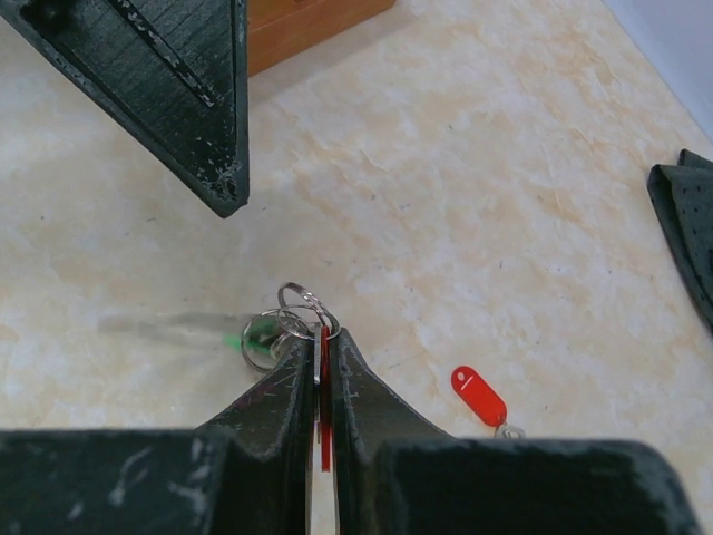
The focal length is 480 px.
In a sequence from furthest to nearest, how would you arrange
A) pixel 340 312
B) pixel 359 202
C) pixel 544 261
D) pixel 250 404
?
pixel 544 261, pixel 359 202, pixel 340 312, pixel 250 404

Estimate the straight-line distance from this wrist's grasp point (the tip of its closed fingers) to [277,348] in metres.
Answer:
0.166

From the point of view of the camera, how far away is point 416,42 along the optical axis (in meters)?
0.449

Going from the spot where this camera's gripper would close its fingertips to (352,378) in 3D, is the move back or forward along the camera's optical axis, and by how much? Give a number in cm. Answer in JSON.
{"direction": "back", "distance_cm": 4.8}

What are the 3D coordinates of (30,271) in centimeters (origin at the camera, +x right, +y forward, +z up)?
(-19.4, 27.8, -0.2)

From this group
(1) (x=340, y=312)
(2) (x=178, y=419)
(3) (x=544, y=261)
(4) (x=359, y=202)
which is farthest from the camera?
(3) (x=544, y=261)

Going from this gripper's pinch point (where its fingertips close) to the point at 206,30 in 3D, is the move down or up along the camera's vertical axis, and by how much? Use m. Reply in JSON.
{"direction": "up", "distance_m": 0.090}

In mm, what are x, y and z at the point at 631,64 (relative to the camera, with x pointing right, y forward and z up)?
(307, 548, 228)

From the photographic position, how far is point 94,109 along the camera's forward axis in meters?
0.326

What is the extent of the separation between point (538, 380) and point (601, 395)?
57 millimetres

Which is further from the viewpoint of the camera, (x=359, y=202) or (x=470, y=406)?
(x=359, y=202)

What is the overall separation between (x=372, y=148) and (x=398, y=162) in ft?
0.077

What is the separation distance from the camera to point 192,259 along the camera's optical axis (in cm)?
31.2

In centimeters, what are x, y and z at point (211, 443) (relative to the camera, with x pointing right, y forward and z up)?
(-1.0, 3.3, -1.2)

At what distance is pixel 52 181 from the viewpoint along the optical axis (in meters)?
0.300

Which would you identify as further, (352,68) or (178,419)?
(352,68)

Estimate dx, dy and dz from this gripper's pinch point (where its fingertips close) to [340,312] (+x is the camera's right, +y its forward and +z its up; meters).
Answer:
(-0.002, 0.184, -0.010)

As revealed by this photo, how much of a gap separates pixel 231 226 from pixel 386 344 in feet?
0.440

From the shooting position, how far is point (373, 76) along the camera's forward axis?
16.44 inches

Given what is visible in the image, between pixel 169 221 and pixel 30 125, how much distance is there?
11.1cm

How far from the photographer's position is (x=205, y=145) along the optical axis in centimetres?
15.0

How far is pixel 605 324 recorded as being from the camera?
404mm

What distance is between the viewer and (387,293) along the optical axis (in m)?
0.349

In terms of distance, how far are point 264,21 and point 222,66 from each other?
224 millimetres

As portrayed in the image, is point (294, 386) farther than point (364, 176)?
No

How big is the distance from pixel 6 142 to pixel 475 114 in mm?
366

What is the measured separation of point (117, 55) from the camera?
0.134 metres
